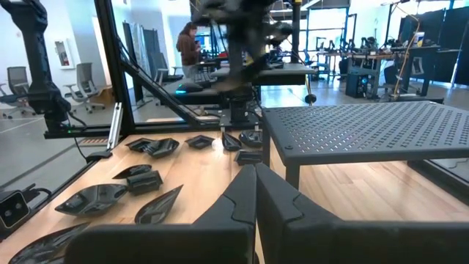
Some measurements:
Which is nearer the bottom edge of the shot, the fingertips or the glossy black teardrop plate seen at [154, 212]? the glossy black teardrop plate seen at [154, 212]
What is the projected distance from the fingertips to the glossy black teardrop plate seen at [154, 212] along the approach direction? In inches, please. 8.2 inches
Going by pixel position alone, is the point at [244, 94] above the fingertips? yep
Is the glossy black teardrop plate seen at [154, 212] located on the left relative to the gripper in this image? yep
